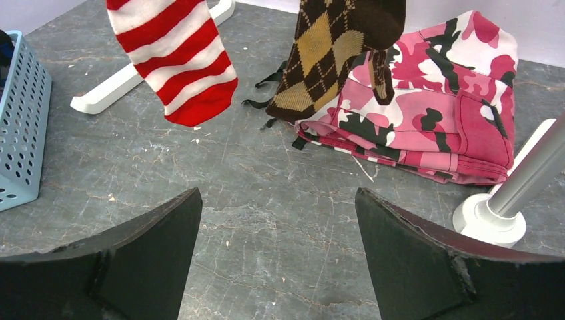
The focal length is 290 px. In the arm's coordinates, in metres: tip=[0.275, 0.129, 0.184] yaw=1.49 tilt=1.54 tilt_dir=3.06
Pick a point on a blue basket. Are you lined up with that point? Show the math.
Blue basket: pixel (24, 103)
Spot straight below the gripper: (288, 283)
Offset right in the image ≈ -0.358 m
Offset up in the image ≈ 0.225 m
Image right, in the arm's axes = (cos(yaw), sin(yaw)) = (cos(1.49), sin(1.49)) = (0.081, 0.997)
Image up, in the arm's axes = (-sin(yaw), cos(yaw)) = (-0.997, 0.081)
Move = offset right · image right + offset up · image up = -0.358 · (0.081, 0.997) + 0.225 · (-0.997, 0.081) = (-0.253, -0.339) m
New position = tip + move = (0.275, 0.129) + (-0.253, -0.339) = (0.022, -0.210) m
Distance to move = √((-0.253)² + (-0.339)²) = 0.423 m
Lined up (within 0.02 m)? 0.423 ≥ 0.02, so no
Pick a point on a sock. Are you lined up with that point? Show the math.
Sock: pixel (344, 27)
Spot straight below the gripper: (288, 283)
Offset right in the image ≈ 0.051 m
Offset up in the image ≈ 0.141 m
Image right, in the arm's axes = (cos(yaw), sin(yaw)) = (cos(1.49), sin(1.49)) = (0.081, 0.997)
Image up, in the arm's axes = (-sin(yaw), cos(yaw)) = (-0.997, 0.081)
Move = offset right · image right + offset up · image up = 0.051 · (0.081, 0.997) + 0.141 · (-0.997, 0.081) = (-0.136, 0.062) m
New position = tip + move = (0.275, 0.129) + (-0.136, 0.062) = (0.139, 0.191) m
Distance to move = √((-0.136)² + 0.062²) = 0.149 m
Lined up (within 0.02 m)? 0.149 ≥ 0.02, so no
